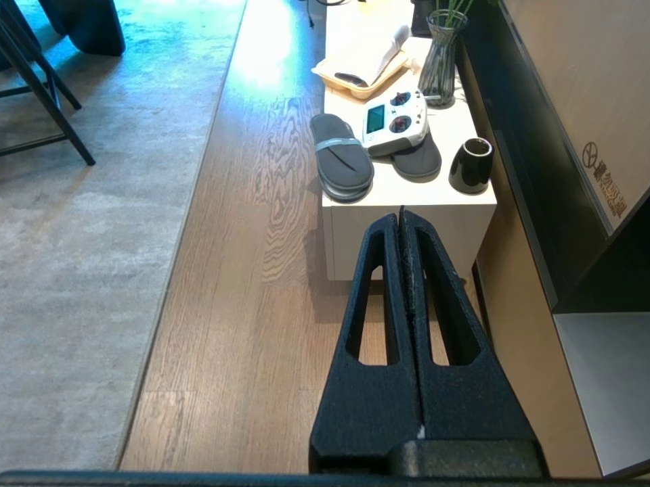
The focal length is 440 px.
Tell me the distance between the camera and pixel (201, 259).
[A] 2.77 m [B] 5.62 m [C] 1.36 m
Answer:
[C] 1.36 m
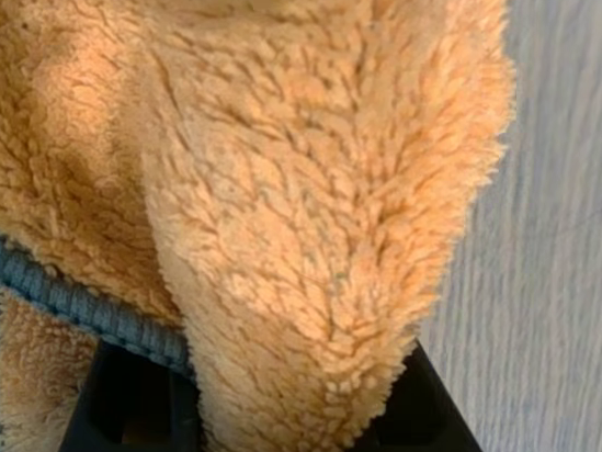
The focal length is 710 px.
Tell me the distance between the camera and pixel (580, 450).
[A] 0.64 m [B] 1.90 m [C] 0.37 m [D] 1.10 m
Answer:
[C] 0.37 m
